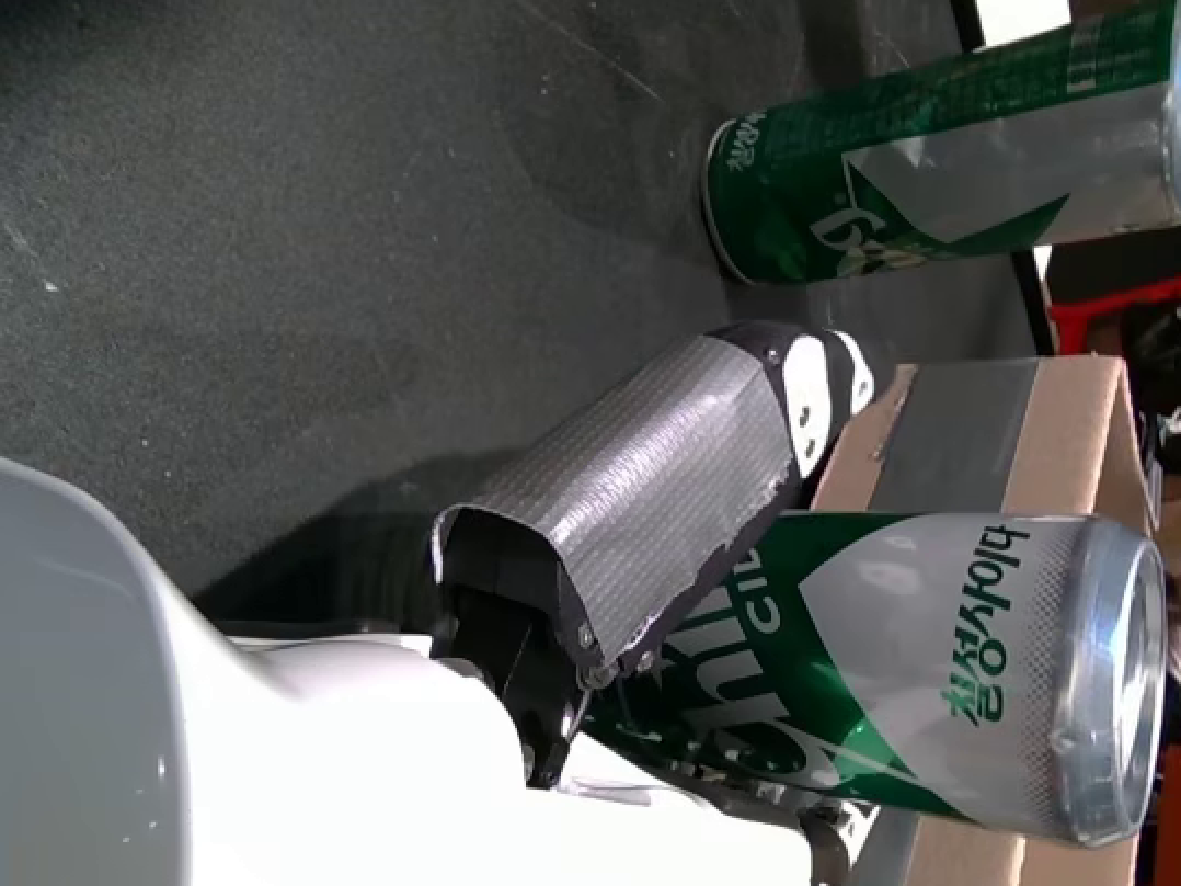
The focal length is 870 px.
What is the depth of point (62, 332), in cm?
12.7
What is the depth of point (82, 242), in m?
0.129
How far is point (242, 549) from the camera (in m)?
0.149
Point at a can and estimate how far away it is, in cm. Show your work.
Position in the image: (1074, 132)
Endpoints: (952, 59), (982, 252)
Size in the image = sqrt((982 - 952)^2 + (252 - 59)^2) = 195 px
True size ≈ 4.8 cm
Depth = focal length * true size / size in the image = 870 * 4.8 / 195 = 21.4 cm
